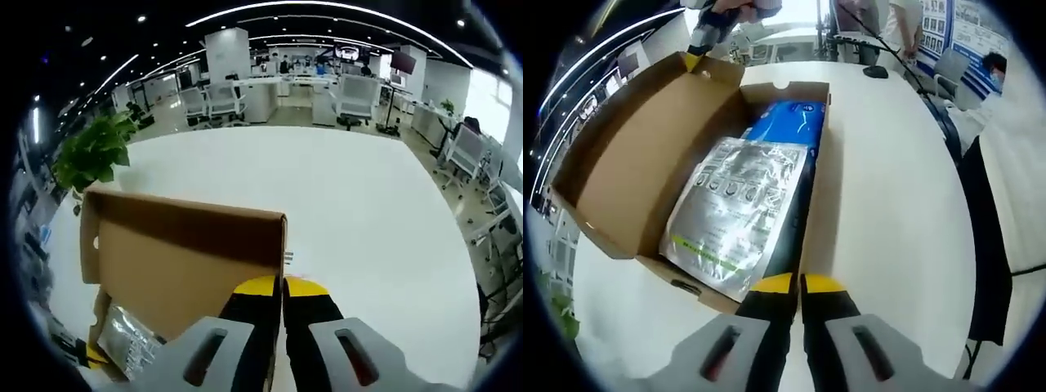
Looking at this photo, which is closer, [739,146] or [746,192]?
[746,192]

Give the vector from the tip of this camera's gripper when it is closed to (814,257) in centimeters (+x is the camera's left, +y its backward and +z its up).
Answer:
(-2.5, -5.9, -1.5)

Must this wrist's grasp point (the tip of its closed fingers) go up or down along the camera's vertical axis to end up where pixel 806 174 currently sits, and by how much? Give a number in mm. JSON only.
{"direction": "up", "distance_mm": 74}

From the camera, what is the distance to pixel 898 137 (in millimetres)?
266

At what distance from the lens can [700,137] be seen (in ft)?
0.609

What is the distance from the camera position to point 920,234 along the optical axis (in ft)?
0.582

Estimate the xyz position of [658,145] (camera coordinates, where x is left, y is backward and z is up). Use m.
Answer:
(0.152, -0.142, 0.061)

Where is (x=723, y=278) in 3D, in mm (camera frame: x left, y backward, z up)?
(57, -120, -63)

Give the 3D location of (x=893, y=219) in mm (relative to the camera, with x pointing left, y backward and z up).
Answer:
(-127, -194, -26)

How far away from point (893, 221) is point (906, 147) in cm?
15.5

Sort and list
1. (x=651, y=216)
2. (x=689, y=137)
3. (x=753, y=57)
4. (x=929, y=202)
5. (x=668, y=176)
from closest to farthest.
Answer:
(x=651, y=216) → (x=668, y=176) → (x=689, y=137) → (x=929, y=202) → (x=753, y=57)

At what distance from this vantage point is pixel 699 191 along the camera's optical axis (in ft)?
0.523

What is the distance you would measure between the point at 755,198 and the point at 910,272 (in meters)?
0.194

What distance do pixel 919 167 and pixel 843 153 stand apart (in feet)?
0.442

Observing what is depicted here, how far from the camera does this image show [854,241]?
0.187 meters

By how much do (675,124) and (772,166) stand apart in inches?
5.45

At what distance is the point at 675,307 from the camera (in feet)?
0.516

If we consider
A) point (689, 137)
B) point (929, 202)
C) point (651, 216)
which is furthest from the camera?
point (929, 202)

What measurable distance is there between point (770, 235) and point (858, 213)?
12.1 cm

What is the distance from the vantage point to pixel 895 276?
15.9cm

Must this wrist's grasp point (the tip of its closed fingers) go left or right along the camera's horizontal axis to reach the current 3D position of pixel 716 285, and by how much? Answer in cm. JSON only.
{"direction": "left", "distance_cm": 6.0}

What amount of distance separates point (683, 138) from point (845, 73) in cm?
53.0

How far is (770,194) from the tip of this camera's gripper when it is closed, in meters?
0.064

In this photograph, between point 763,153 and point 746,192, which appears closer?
point 746,192

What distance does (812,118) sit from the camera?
205 mm

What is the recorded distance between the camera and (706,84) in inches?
7.95

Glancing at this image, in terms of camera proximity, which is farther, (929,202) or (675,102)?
(929,202)
